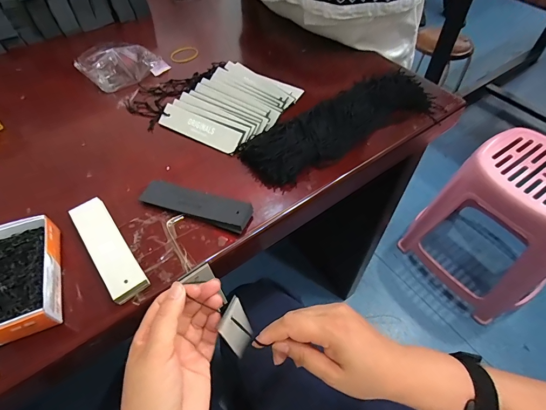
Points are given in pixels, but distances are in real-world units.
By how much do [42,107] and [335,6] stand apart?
0.472 m

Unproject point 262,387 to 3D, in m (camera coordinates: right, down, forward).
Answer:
(-0.015, 0.263, 0.468)

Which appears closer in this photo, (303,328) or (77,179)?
(303,328)

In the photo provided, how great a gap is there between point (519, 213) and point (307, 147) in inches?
26.77

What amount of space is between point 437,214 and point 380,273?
0.893 feet

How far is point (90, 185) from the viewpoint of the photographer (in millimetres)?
392

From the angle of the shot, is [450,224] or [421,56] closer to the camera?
[450,224]

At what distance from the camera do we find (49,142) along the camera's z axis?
1.452ft

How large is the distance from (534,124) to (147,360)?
1994 mm

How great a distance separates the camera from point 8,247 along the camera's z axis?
0.317 meters

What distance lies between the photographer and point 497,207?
2.685 ft

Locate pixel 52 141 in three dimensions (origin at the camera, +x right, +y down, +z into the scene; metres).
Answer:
(-0.302, -0.087, 0.444)

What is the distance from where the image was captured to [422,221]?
3.319 ft

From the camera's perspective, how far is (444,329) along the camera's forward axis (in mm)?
997

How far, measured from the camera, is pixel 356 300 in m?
1.047

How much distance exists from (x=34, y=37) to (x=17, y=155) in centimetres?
31.2

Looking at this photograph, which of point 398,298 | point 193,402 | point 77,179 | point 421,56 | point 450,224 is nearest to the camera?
point 193,402

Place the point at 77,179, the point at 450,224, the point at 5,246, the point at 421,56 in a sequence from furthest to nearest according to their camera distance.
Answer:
the point at 421,56
the point at 450,224
the point at 77,179
the point at 5,246

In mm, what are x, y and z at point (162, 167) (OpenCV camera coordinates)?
(-140, -47, 411)

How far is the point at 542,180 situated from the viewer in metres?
0.795

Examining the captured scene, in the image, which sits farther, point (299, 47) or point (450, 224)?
point (450, 224)

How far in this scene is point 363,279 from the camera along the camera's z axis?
42.61 inches

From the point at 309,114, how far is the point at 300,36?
285 millimetres
